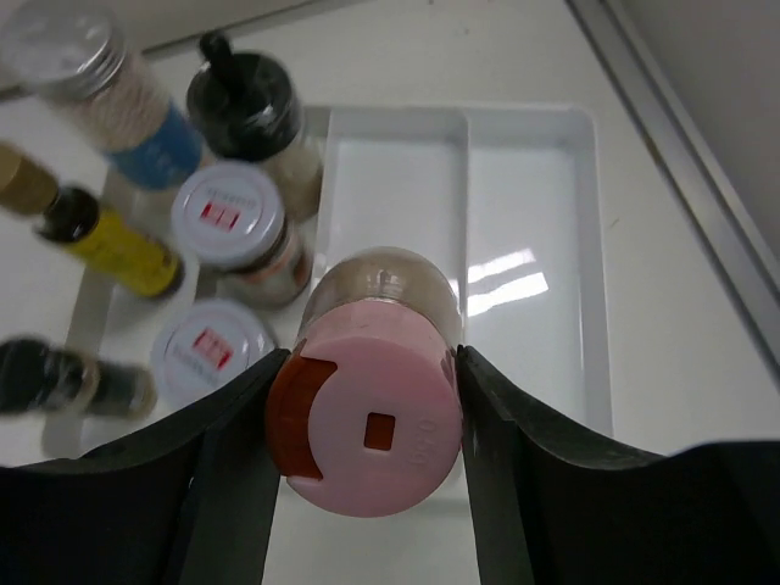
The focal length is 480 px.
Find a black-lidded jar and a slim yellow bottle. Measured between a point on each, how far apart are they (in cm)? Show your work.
Black-lidded jar: pixel (245, 109), depth ≈ 26.7 cm
Slim yellow bottle: pixel (77, 224), depth ≈ 25.6 cm
Gap across the image ≈ 10.9 cm
Depth gap = 26.7 - 25.6 = 1.1 cm
Distance = √(gap across the image² + depth gap²) = √(10.9² + 1.1²) = 11.0 cm
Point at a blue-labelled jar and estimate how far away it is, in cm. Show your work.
Location: (66, 49)
Opposite edges: (74, 125), (138, 53)
Apparent size = √((138 - 74)² + (125 - 53)²) = 96 px
Real size ≈ 5.2 cm
Depth = focal length · real size / apparent size = 480 · 5.2 / 96 = 26.0 cm
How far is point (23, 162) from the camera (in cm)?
21.8
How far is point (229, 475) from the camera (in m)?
0.091
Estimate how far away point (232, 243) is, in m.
0.261
